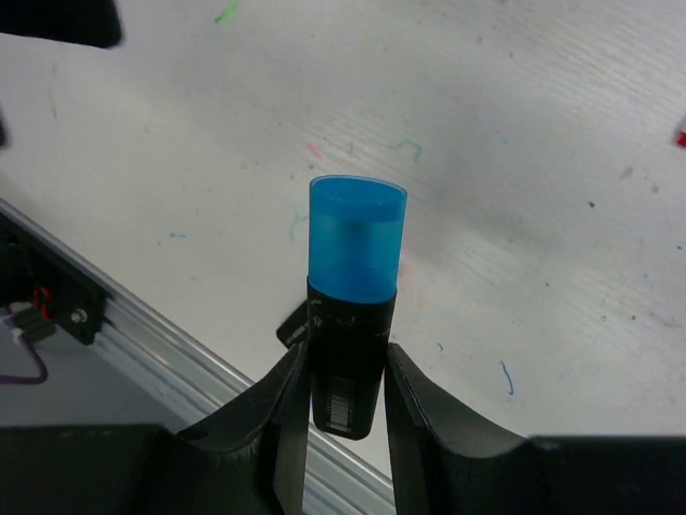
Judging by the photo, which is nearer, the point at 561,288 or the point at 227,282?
the point at 561,288

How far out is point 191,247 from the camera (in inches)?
12.86

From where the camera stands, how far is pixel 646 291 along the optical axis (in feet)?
0.708

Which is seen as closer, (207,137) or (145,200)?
(207,137)

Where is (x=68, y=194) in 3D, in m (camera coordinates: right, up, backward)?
(-0.246, 0.060, -0.362)

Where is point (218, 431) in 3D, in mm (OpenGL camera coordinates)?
(-25, -31, -79)

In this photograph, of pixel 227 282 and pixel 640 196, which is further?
pixel 227 282

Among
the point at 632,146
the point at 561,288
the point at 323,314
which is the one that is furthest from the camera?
the point at 561,288

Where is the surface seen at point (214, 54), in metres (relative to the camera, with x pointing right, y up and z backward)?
(-0.087, 0.133, -0.266)

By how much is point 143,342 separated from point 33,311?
0.152 meters

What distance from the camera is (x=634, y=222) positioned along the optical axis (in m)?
0.208

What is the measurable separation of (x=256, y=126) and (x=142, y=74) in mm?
99

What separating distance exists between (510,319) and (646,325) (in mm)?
68

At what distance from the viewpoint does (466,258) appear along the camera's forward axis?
0.247 metres

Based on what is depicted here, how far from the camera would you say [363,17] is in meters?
0.225

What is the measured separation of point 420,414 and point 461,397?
20.9 centimetres

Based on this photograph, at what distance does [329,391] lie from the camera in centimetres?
14.6

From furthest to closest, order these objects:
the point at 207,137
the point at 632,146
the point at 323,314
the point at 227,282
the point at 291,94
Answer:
the point at 227,282 > the point at 207,137 > the point at 291,94 > the point at 632,146 > the point at 323,314

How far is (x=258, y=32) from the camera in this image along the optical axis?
0.250m

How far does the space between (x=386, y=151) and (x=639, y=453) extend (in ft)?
0.737

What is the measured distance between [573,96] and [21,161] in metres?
0.436

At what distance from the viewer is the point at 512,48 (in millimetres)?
204

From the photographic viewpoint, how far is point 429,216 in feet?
0.810
